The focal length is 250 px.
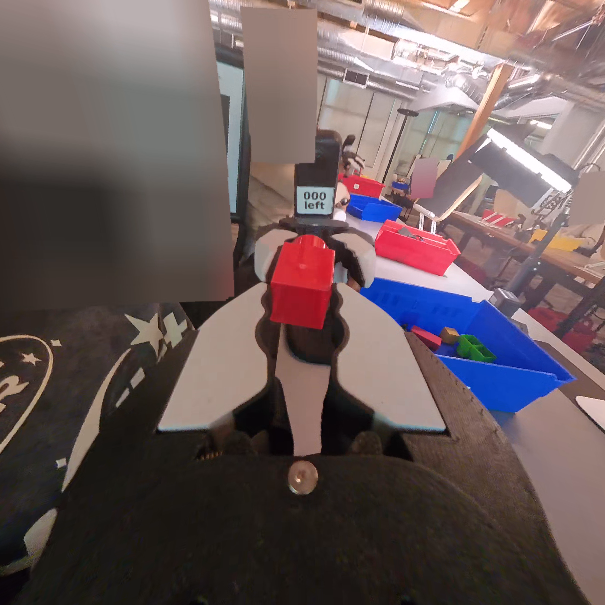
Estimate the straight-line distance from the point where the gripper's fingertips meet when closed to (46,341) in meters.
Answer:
0.219

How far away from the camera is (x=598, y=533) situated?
29.0 centimetres

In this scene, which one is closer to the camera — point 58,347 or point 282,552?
point 282,552

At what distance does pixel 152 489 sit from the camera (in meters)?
0.048

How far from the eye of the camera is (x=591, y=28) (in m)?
3.361

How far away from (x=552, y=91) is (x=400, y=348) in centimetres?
613.5

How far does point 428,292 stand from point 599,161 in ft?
20.820

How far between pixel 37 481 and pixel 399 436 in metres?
0.248

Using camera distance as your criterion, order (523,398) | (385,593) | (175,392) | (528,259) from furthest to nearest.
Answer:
(528,259)
(523,398)
(175,392)
(385,593)

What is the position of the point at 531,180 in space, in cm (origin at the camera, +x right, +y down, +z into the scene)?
(64.5, -34.5, 71.4)

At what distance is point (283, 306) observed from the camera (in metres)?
0.139

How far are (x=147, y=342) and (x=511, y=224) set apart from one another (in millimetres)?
3379

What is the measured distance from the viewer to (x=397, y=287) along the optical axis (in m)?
0.513

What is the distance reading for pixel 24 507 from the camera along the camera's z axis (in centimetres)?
16.4

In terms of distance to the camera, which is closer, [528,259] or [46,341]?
[46,341]

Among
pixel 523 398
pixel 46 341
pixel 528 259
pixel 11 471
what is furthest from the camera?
pixel 528 259

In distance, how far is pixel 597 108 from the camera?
3.903 m

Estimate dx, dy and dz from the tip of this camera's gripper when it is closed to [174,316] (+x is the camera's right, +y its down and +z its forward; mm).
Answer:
(-164, 26, 182)

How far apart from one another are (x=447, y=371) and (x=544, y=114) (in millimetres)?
7246

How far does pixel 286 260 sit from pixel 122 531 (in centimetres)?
11.8

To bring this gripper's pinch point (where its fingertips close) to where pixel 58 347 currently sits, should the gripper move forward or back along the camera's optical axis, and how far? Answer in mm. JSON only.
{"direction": "forward", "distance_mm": 66}

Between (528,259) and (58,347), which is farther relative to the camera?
(528,259)

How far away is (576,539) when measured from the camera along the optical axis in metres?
0.280

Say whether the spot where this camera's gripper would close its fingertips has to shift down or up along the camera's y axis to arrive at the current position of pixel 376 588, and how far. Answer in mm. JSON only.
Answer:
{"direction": "down", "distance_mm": 51}

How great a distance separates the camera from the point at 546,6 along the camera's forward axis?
343.4 cm

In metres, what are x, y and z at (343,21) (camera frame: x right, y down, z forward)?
(0.760, -5.200, 4.694)

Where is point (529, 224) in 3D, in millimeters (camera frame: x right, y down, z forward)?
(2362, -816, 2644)
